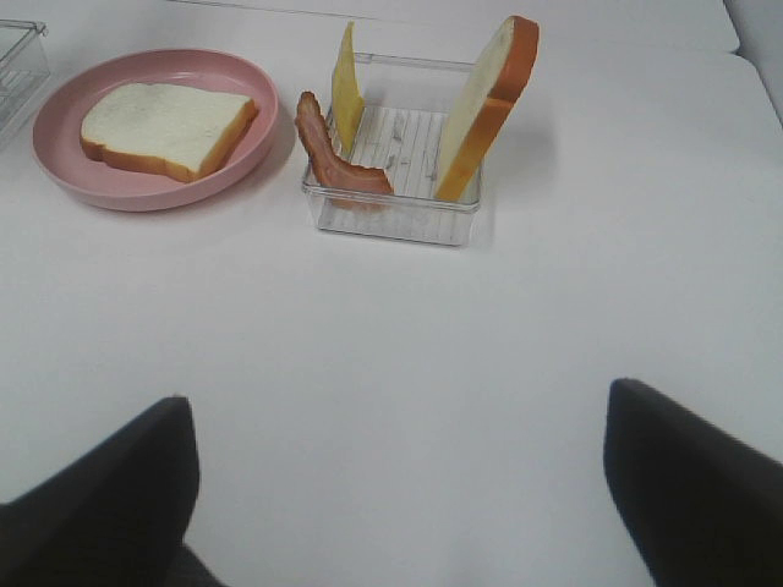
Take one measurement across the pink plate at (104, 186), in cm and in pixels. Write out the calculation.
Real size ≈ 19.7 cm
Edge pixels: (33, 147), (276, 112)
Size in pixels = √((276 − 33)² + (147 − 112)²) = 246 px
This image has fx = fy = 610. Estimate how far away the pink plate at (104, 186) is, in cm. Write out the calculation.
Depth = focal length × real size / size in pixels = 610 × 19.7 / 246 = 48.8 cm
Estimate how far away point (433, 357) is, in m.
0.409
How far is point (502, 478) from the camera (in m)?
0.356
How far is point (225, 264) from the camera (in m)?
0.459
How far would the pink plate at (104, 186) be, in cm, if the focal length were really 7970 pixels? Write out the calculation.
Depth = focal length × real size / size in pixels = 7970 × 19.7 / 246 = 638.2 cm
